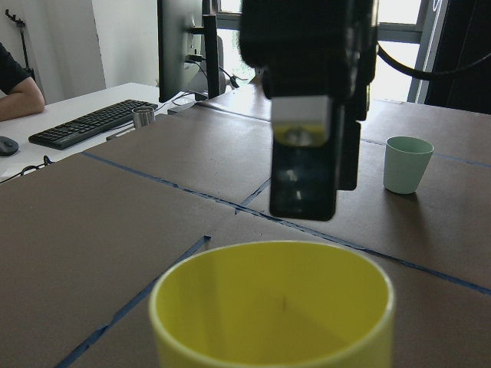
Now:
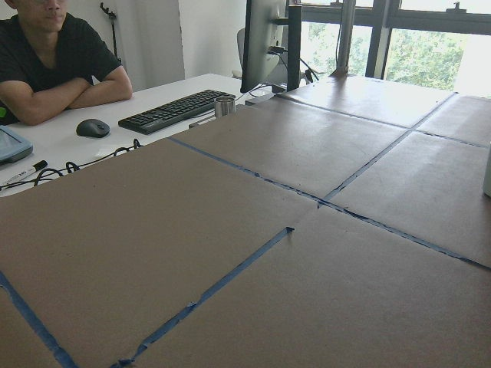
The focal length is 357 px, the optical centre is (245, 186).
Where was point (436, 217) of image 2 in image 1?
[343, 213]
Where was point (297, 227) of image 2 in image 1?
[214, 235]
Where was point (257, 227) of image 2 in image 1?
[174, 238]
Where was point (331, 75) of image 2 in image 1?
[250, 82]
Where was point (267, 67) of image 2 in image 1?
[186, 75]
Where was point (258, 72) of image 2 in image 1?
[177, 81]
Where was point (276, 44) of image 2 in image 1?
[194, 53]
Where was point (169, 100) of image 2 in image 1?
[86, 111]
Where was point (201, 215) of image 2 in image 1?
[115, 231]
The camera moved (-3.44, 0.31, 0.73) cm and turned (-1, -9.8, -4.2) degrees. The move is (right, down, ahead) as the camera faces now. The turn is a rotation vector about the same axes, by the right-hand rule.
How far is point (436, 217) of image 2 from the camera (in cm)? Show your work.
Same point in image 1: (343, 213)
Lens distortion: small
Without the rotation = (343, 213) rotated by (1, 9.8, 4.2) degrees = (410, 218)
Disparity in x = 410 - 436 = -26 px
Pixels from centre = 410 - 245 = 165 px
Depth = (focal length * move right - pixels from centre * move ahead) / disparity = (357 * (-3.44) - 165 * 0.73) / (-26) = (-1228.08 - 120.45) / (-26) = -1348.53 / (-26) = 51.9 cm
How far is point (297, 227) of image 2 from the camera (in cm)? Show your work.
Same point in image 1: (214, 235)
Lens distortion: small
Without the rotation = (214, 235) rotated by (1, 9.8, 4.2) degrees = (272, 228)
Disparity in x = 272 - 297 = -25 px
Pixels from centre = 272 - 245 = 27 px
Depth = (focal length * move right - pixels from centre * move ahead) / disparity = (357 * (-3.44) - 27 * 0.73) / (-25) = (-1228.08 - 19.71) / (-25) = -1247.79 / (-25) = 49.9 cm
